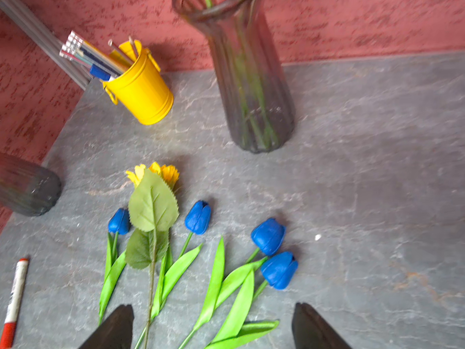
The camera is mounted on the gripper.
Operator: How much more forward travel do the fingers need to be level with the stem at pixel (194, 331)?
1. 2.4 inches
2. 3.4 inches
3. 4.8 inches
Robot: 3
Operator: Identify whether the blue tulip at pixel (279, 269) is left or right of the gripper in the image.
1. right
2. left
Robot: 1
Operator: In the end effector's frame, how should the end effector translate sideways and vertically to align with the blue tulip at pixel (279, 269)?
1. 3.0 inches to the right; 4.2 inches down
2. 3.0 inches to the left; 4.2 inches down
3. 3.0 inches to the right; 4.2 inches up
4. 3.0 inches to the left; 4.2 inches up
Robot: 1
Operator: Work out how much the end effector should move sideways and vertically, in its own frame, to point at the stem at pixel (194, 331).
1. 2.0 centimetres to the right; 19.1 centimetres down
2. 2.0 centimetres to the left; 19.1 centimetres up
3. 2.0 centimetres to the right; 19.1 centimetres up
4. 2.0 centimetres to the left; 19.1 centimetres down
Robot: 4
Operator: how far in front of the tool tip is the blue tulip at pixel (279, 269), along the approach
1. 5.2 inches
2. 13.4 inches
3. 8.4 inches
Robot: 1
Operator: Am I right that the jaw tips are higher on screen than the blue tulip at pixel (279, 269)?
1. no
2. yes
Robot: 1
